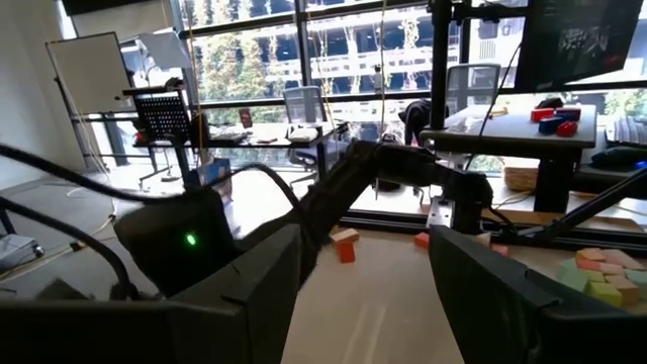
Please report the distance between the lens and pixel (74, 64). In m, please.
Approximately 3.711 m.
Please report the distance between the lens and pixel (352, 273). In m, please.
Approximately 0.628 m.
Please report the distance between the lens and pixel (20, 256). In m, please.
Approximately 2.577 m.
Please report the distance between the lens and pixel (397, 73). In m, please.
Approximately 3.332 m.
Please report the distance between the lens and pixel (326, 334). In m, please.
Approximately 0.488 m.
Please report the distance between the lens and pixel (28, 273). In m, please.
Approximately 2.461 m.
